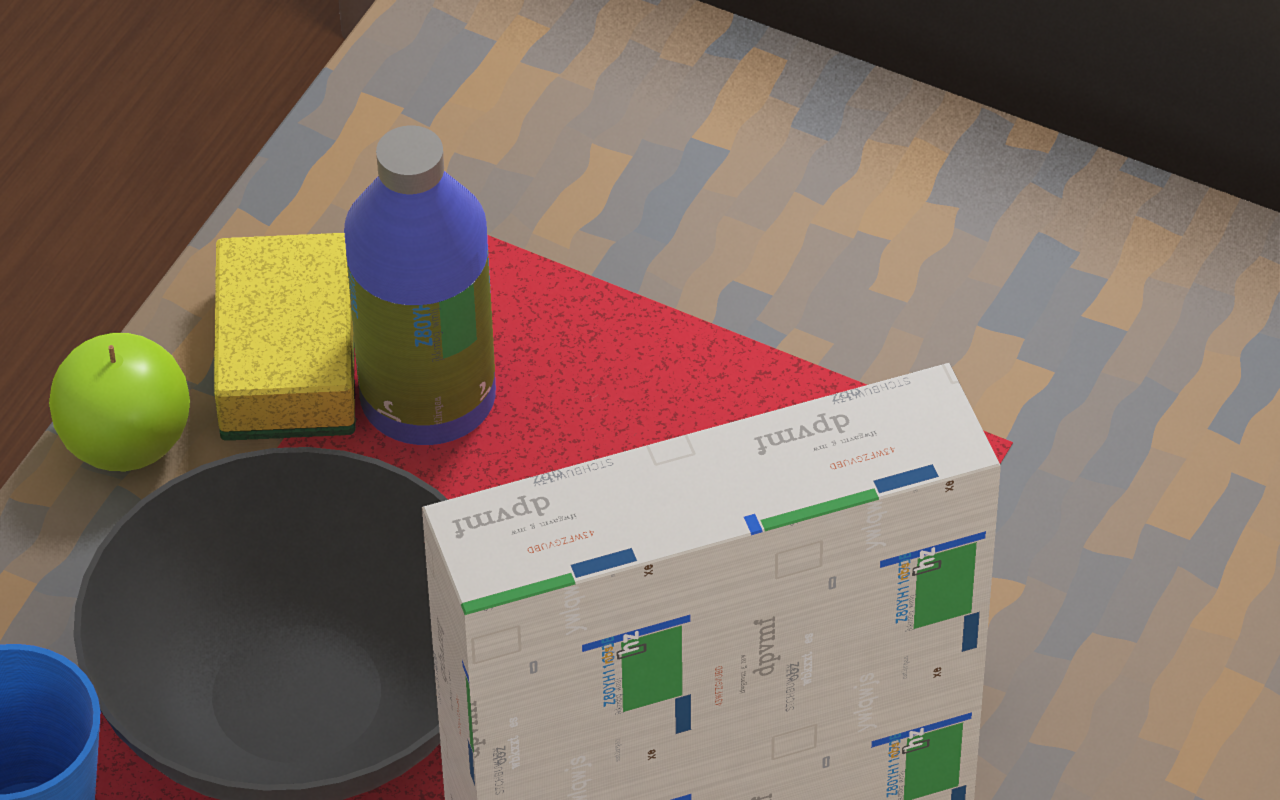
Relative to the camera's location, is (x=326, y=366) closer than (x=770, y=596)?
No

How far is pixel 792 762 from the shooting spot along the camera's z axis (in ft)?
6.261

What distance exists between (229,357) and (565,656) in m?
0.415

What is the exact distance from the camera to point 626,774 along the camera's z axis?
187.4cm

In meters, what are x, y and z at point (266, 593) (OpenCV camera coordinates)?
(-0.171, 0.089, 2.105)

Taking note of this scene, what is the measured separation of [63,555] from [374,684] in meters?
0.167

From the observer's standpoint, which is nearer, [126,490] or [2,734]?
[2,734]

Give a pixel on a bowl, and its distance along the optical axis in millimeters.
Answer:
[268,626], 2099 millimeters

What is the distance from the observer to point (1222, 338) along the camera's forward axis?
220.7cm

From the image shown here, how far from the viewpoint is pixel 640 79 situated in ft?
7.609

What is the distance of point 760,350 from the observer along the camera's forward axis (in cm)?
220.5

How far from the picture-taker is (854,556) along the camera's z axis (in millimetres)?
1811

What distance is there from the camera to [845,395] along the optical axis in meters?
1.820

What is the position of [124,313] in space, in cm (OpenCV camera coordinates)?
(-34.2, -5.7, 304.7)

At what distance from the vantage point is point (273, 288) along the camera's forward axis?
7.171ft

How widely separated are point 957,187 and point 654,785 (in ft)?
1.606

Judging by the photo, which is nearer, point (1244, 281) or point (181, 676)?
point (181, 676)

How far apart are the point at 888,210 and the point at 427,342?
0.274m
